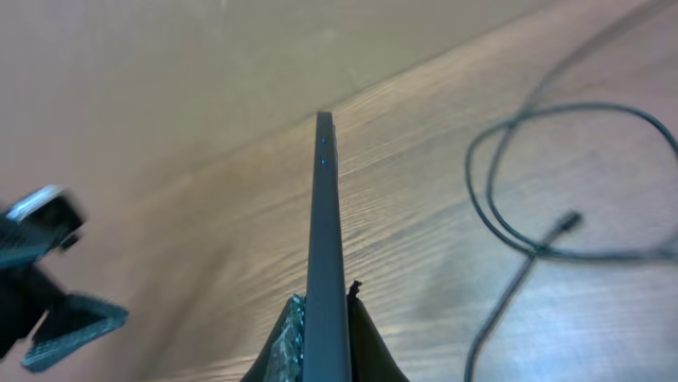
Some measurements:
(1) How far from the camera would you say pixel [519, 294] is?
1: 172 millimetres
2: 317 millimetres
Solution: 2
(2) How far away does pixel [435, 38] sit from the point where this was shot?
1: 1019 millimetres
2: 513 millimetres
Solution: 2
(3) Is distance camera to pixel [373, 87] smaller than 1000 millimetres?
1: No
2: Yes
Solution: 2
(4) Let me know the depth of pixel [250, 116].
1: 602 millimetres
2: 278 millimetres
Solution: 1
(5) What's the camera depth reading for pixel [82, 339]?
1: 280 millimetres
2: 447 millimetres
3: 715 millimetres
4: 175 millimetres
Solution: 1
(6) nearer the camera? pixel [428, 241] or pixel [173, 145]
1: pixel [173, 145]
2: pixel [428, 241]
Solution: 2
